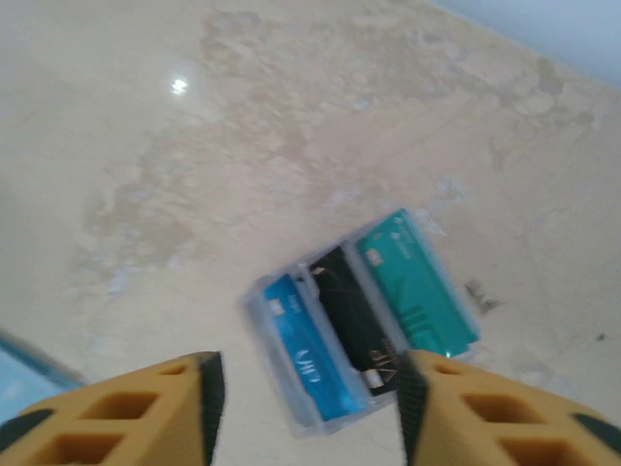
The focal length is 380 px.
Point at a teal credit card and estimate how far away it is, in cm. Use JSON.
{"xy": [434, 320], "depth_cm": 23.2}
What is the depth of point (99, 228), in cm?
29.9
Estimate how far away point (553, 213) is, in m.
0.333
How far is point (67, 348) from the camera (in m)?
0.269
